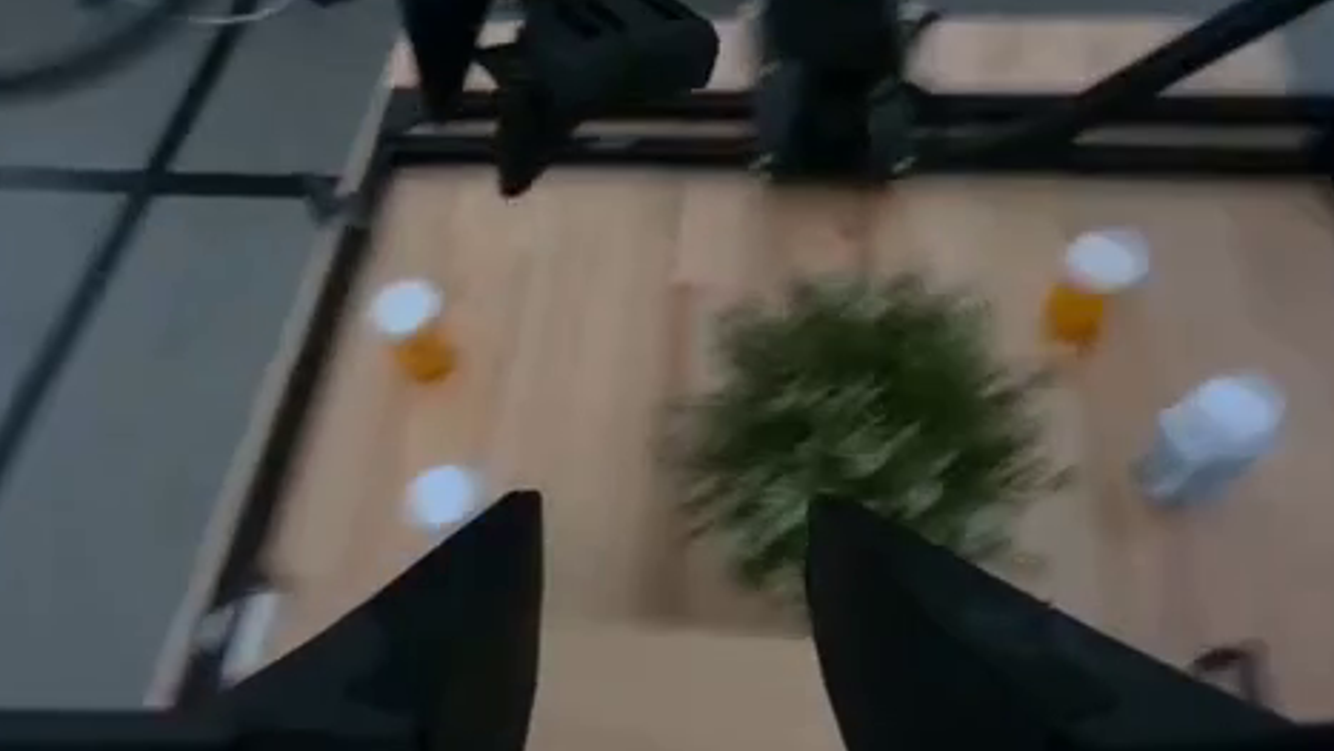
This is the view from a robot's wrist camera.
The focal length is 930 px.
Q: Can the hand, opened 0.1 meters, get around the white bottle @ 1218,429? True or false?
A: True
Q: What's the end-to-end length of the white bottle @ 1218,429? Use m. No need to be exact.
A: Approximately 0.09 meters
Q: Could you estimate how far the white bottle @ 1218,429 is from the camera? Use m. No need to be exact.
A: Approximately 0.50 meters
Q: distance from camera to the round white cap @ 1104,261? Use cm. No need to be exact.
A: Approximately 59 centimeters
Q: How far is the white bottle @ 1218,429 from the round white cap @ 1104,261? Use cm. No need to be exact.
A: Approximately 13 centimeters
